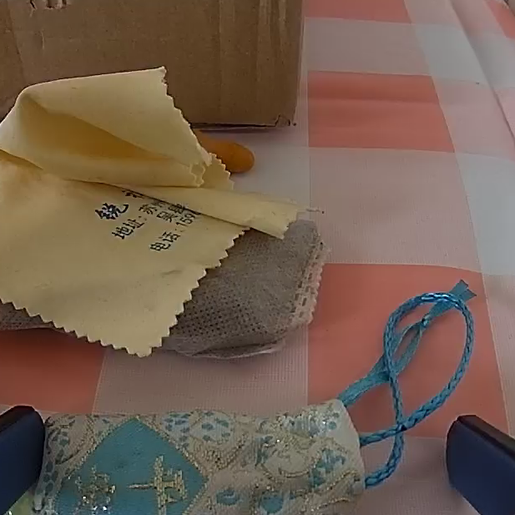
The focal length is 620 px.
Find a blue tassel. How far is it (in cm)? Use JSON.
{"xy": [401, 344], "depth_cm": 16.4}
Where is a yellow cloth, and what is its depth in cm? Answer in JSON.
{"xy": [99, 209], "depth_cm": 17.6}
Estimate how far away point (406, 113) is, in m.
0.235
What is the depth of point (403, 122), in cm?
23.2
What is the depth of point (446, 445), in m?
0.144
